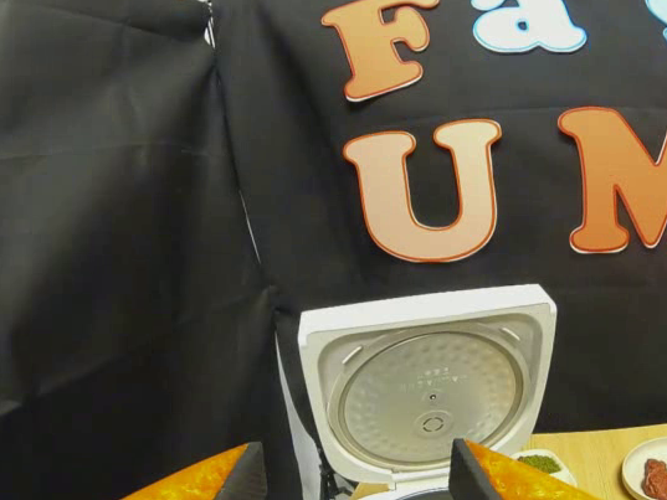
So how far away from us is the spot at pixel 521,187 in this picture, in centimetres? 66.1
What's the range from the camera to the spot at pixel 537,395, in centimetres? 33.2
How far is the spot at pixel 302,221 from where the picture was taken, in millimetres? 961
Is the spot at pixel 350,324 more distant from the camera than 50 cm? Nope.
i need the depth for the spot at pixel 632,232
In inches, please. 21.8
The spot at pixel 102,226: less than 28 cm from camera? Nope.
